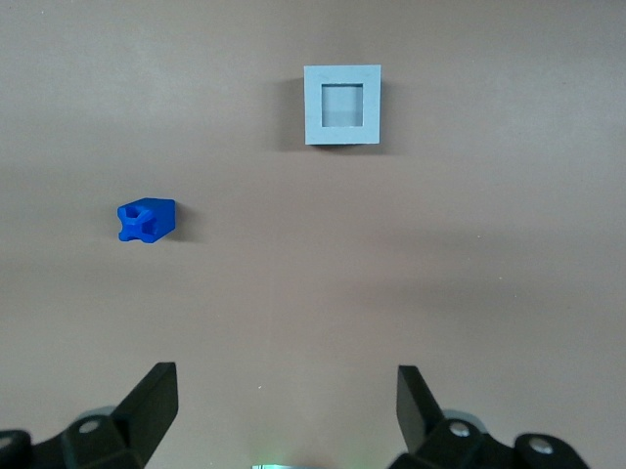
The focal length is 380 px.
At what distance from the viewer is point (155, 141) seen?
1.746 feet

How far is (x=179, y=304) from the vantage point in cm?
59.0

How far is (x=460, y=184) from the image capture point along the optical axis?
1.812 ft

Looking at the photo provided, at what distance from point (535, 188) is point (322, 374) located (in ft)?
1.449

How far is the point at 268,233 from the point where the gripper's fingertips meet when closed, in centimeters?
42.0

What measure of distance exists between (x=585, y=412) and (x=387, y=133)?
1.944ft

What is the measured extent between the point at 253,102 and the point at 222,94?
44 mm

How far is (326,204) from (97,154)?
0.336m

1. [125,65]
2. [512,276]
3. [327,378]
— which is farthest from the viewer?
[327,378]

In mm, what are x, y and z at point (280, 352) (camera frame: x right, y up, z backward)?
(-60, -191, -612)

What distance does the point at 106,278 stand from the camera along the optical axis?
1.899ft

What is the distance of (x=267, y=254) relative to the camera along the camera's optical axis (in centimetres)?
57.3

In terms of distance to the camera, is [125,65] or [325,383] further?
[325,383]

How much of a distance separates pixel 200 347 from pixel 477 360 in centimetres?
45.7

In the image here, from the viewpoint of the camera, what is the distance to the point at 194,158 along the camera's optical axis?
0.538 metres

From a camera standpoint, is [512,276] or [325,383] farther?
[325,383]

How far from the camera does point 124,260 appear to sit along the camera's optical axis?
1.879ft

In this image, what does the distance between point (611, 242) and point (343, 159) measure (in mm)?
434

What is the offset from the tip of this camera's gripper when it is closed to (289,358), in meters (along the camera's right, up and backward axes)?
(-0.037, -0.148, -0.460)

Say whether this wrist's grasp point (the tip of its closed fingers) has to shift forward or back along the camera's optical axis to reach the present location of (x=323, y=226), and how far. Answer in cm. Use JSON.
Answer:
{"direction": "forward", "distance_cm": 41.0}

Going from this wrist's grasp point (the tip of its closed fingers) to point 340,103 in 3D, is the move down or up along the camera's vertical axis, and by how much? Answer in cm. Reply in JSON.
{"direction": "up", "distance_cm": 21.5}

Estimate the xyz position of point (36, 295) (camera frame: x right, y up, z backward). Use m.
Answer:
(-0.439, -0.095, -0.583)

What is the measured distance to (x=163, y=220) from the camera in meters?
0.518

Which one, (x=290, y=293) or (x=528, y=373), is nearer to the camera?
(x=290, y=293)

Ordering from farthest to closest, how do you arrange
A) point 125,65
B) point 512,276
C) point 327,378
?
1. point 327,378
2. point 512,276
3. point 125,65

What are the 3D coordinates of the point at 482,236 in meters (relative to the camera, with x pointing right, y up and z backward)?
(0.251, -0.003, -0.571)

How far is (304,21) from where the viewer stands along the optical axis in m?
0.498
